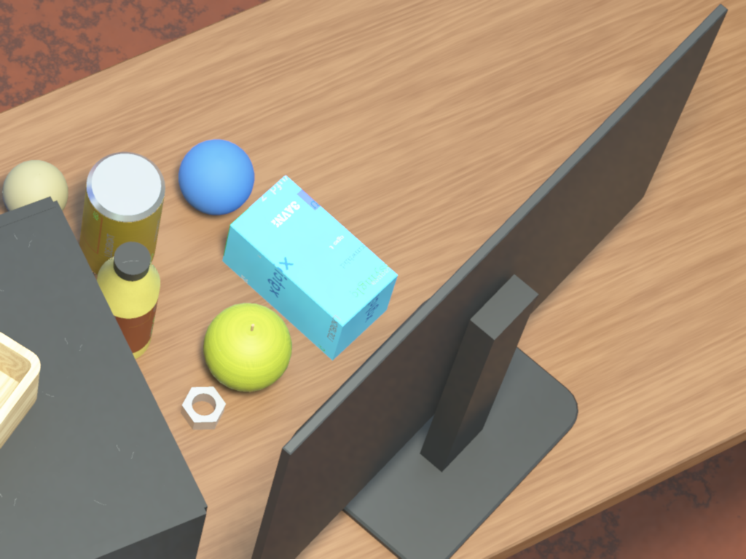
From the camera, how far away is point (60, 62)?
3633 millimetres

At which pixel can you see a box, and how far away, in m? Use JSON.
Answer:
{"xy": [309, 267], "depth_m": 2.796}

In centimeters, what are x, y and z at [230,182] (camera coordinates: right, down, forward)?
(-12.3, -8.4, 283.6)

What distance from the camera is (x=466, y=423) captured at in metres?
2.725

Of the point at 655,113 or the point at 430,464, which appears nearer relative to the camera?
the point at 655,113

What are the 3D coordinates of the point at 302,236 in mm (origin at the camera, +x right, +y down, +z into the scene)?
(-60, -36, 2808)

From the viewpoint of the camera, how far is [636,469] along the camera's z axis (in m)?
2.834

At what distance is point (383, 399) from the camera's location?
2.501m

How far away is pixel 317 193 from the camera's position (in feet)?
9.547

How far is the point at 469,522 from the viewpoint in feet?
9.124

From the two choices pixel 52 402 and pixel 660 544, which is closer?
pixel 52 402

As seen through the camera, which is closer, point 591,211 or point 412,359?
point 412,359

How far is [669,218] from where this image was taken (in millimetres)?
2946

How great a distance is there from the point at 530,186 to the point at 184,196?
1.038 ft

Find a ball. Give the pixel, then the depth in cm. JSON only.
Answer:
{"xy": [34, 185], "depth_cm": 281.3}

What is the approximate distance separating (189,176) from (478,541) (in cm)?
40.2

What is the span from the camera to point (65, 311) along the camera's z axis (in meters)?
2.654

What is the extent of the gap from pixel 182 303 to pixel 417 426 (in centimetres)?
26.4

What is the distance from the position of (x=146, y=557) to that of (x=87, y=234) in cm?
32.1
